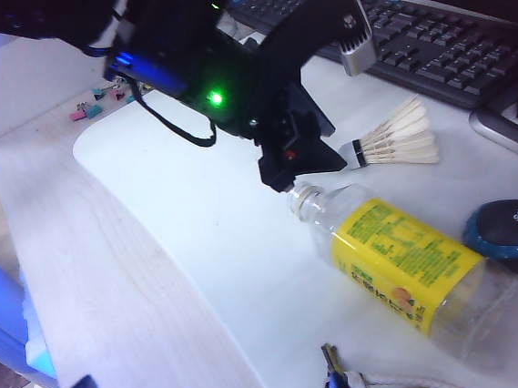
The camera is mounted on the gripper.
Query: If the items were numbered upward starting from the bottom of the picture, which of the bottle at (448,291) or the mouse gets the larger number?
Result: the mouse
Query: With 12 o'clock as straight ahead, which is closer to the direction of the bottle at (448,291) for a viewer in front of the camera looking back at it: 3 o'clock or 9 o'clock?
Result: 9 o'clock
